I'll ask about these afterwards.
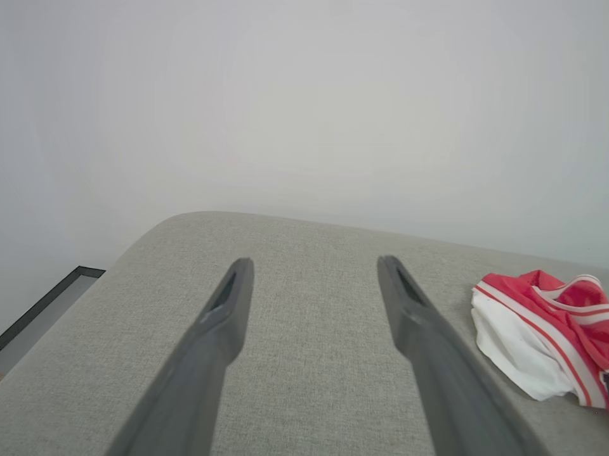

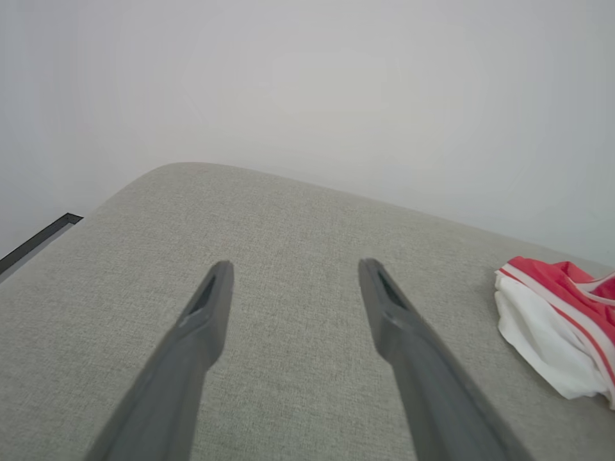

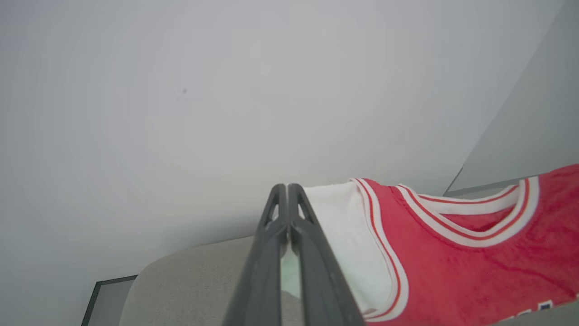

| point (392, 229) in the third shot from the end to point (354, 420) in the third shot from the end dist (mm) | 440 |
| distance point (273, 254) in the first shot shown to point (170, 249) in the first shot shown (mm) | 134 |
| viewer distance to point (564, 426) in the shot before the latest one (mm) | 211 |
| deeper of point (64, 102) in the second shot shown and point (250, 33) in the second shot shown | point (64, 102) in the second shot shown |
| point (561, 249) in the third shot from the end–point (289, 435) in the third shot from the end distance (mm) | 685 |
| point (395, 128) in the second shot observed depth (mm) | 518 |
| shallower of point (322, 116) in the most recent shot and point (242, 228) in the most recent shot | point (322, 116) in the most recent shot |
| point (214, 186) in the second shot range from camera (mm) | 397 |
